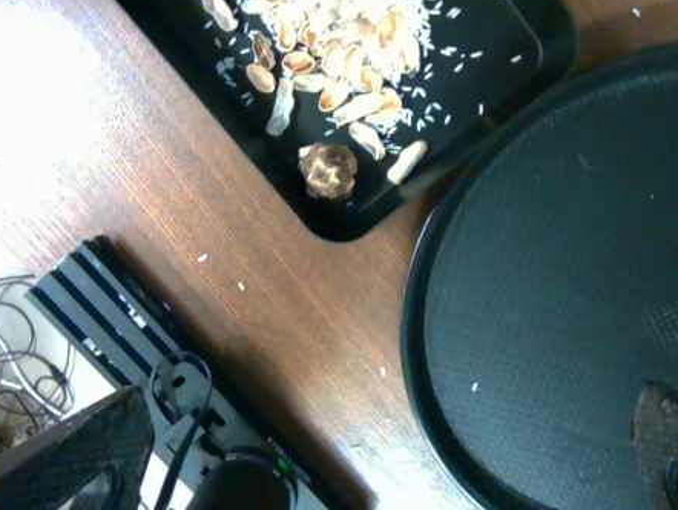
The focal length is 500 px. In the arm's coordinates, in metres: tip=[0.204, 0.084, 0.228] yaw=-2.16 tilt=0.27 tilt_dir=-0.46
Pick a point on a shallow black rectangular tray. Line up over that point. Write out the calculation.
Shallow black rectangular tray: at (513, 23)
Going straight down, the gripper lands at: (409, 218)
Offset right in the image ≈ 0.061 m
Offset up in the image ≈ 0.120 m
Image right, in the arm's axes = (cos(yaw), sin(yaw)) = (cos(-2.16), sin(-2.16)) = (-0.556, -0.831)
Image up, in the arm's axes = (-sin(yaw), cos(yaw)) = (0.831, -0.556)
Move = offset right · image right + offset up · image up = 0.061 · (-0.556, -0.831) + 0.120 · (0.831, -0.556) = (0.066, -0.117) m
Goal = tip + move = (0.204, 0.084) + (0.066, -0.117) = (0.270, -0.033) m
Distance to move = √(0.066² + (-0.117)²) = 0.134 m
Lined up before moving (within 0.02 m)? 0.134 ≥ 0.02, so no
